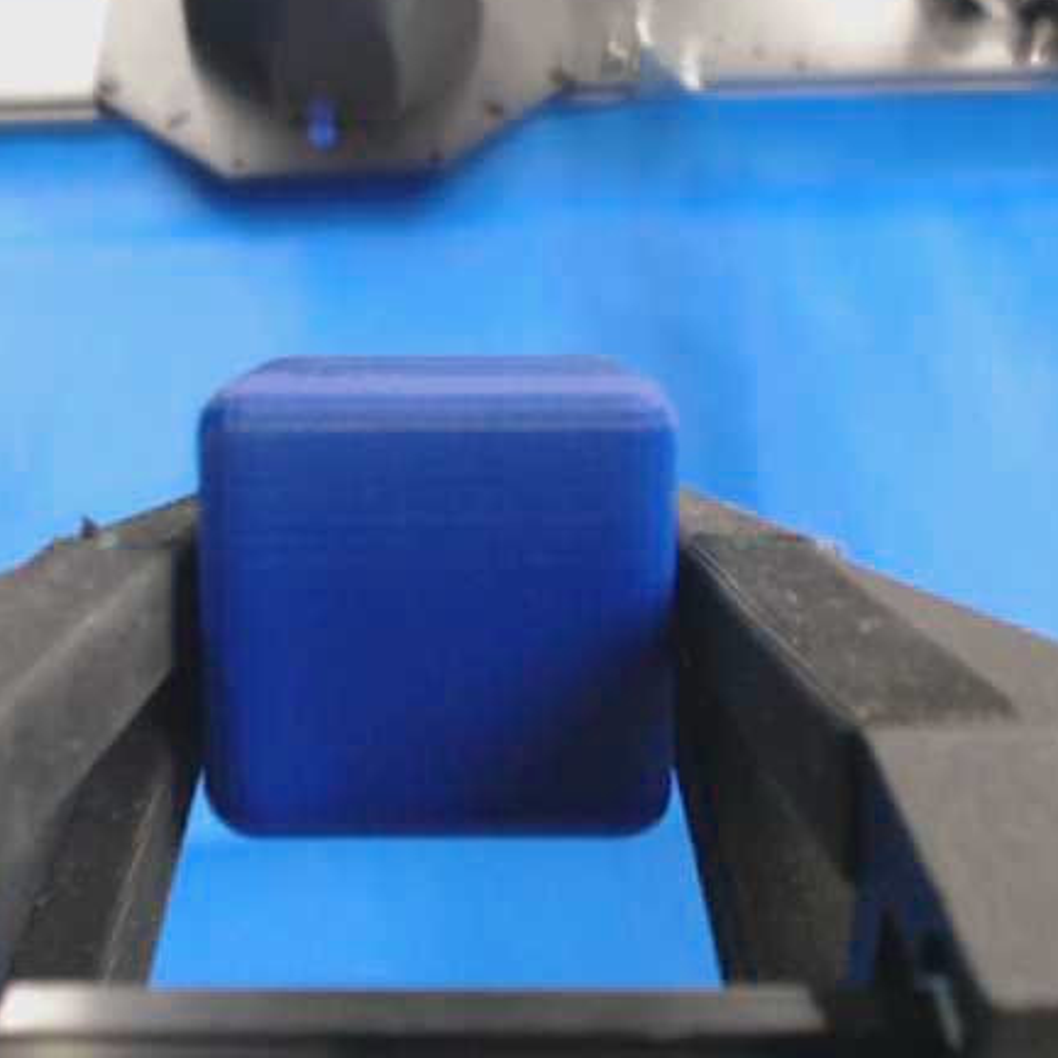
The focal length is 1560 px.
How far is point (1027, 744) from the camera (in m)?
0.09
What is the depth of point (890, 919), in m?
0.09
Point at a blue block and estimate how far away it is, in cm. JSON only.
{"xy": [441, 533], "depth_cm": 13.5}
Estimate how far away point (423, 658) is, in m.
0.14
